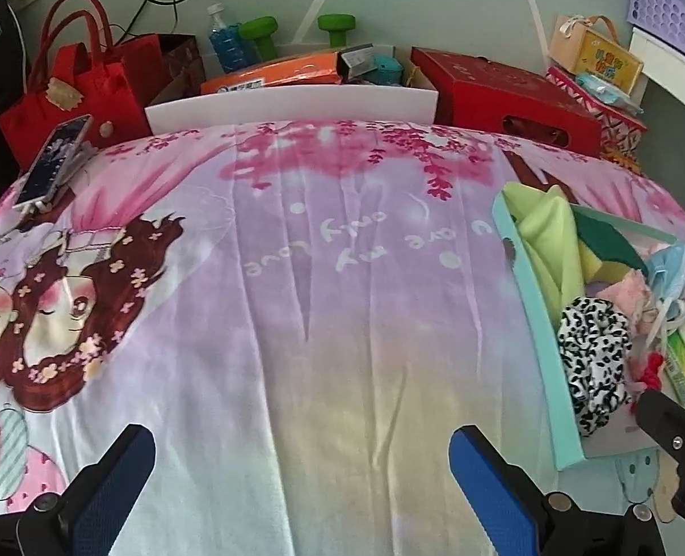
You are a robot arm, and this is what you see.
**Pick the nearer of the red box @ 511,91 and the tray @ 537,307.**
tray

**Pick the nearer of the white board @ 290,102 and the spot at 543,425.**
spot at 543,425

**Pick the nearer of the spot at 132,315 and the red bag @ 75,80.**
spot at 132,315

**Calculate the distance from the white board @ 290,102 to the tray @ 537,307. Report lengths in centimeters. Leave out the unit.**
38.8

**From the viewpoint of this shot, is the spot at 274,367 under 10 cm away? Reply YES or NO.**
NO

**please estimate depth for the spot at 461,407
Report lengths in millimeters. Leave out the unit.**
191

